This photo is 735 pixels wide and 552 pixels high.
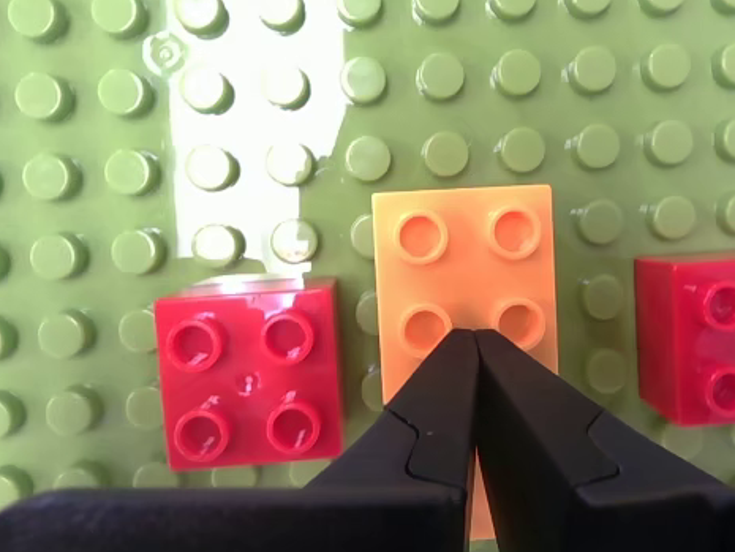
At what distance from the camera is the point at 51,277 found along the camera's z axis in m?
0.139

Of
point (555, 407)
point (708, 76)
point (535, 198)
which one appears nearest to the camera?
point (555, 407)

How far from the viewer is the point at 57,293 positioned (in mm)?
141

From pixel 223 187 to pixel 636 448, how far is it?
0.329 ft

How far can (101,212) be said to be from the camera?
0.138 m

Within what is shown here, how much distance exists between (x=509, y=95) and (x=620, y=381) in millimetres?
69

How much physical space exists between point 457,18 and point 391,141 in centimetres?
3.0

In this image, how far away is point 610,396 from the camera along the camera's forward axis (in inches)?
5.45

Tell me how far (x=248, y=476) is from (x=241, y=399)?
3.1 centimetres

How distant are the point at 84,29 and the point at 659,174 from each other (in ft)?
0.418

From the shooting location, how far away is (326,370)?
0.395ft

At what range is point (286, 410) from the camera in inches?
4.76

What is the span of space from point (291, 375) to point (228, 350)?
1.3 cm

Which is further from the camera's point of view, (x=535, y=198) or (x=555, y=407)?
(x=535, y=198)

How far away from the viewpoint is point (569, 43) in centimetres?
12.9

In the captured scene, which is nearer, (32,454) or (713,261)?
(713,261)

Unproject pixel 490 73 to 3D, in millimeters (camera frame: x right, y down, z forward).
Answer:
(27, -44, 131)

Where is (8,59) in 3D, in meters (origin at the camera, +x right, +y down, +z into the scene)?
(-0.075, -0.046, 0.135)

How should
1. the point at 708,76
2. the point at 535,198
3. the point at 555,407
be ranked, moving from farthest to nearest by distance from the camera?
the point at 708,76 > the point at 535,198 > the point at 555,407

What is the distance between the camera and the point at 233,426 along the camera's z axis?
0.402 feet

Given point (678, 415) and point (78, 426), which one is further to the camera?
point (78, 426)

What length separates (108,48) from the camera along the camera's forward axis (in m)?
0.134

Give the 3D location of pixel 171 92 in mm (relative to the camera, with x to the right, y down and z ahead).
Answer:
(-41, -39, 135)
